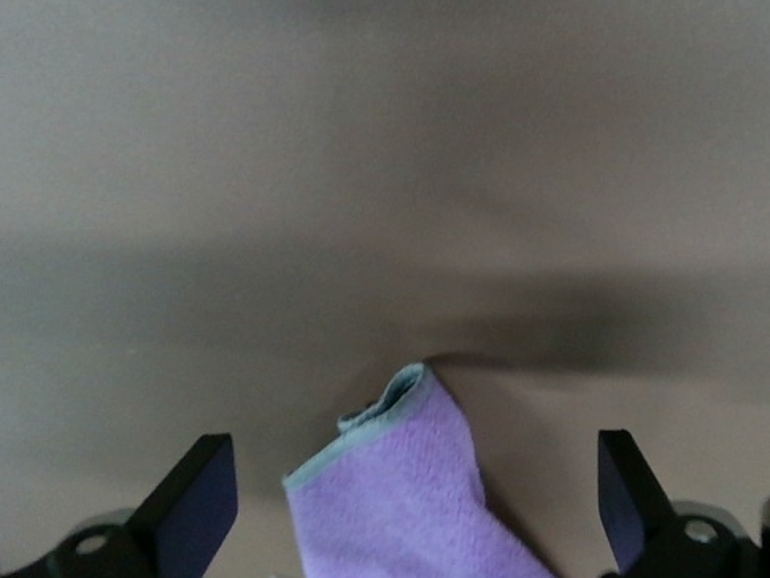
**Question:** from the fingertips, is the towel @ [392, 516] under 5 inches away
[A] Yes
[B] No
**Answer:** A

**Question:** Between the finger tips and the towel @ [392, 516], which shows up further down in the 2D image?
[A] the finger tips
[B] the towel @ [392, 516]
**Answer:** B

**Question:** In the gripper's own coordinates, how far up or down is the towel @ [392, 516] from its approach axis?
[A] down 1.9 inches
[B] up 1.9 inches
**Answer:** A

